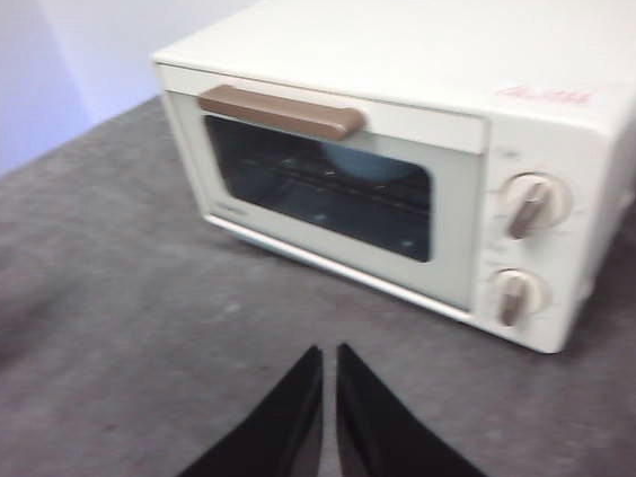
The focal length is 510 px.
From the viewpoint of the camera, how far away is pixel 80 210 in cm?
64.3

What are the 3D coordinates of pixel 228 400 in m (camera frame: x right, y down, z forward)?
(-0.069, 0.126, 0.397)

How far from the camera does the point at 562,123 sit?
0.256m

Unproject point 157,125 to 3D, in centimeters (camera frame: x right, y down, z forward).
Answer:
(-25.2, -17.7, 80.5)

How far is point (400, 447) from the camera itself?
77 mm

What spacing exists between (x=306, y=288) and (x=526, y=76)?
0.267 metres

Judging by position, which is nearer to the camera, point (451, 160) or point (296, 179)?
point (451, 160)

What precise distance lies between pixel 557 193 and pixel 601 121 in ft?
0.145

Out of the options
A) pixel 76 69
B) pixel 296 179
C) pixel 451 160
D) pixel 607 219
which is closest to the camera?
pixel 451 160

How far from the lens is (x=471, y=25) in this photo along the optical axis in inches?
14.68

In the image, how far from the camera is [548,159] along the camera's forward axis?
0.270 metres

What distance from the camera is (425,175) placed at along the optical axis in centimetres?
33.0

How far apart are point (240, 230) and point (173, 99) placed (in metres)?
0.138

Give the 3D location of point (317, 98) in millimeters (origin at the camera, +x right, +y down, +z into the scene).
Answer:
(0, -96, 348)

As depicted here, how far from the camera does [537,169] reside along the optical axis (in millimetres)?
277

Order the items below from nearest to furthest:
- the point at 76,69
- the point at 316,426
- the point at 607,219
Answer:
the point at 316,426 → the point at 607,219 → the point at 76,69

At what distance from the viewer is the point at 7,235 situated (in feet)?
2.045

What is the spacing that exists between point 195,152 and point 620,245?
15.90 inches

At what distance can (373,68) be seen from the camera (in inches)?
13.37

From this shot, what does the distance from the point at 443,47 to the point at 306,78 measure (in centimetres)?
9.6

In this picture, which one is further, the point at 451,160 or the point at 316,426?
the point at 451,160

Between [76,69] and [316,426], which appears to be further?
[76,69]

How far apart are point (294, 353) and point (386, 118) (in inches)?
8.24
